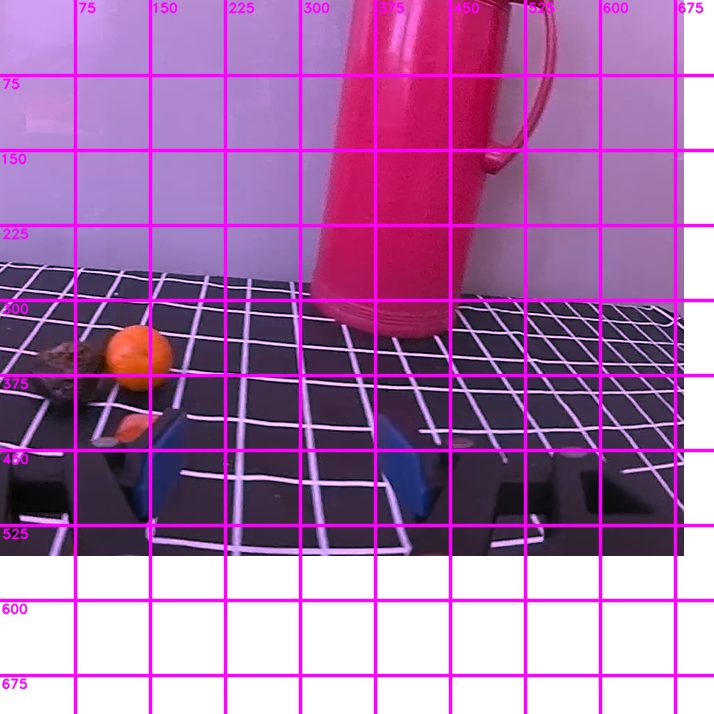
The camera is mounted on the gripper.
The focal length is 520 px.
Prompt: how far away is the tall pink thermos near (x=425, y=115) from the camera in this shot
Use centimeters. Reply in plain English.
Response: 36.4 centimeters.

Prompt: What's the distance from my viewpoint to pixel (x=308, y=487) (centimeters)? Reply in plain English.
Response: About 24.4 centimeters from the camera.

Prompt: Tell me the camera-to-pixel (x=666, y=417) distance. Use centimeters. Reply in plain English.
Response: Somewhere near 35.0 centimeters.

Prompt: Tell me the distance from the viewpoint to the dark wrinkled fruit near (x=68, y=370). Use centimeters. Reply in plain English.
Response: About 25.5 centimeters.

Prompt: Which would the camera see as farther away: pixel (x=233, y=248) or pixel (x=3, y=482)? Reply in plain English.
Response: I think pixel (x=233, y=248).

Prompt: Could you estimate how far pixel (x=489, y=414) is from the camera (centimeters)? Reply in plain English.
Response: 33.1 centimeters, roughly.

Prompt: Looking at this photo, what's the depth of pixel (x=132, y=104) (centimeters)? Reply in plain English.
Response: Roughly 42.4 centimeters.

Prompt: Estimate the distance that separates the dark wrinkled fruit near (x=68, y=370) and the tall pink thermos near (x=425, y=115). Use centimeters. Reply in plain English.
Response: The distance is about 29.1 centimeters.

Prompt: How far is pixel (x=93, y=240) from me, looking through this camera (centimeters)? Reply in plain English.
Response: Maybe 45.9 centimeters.

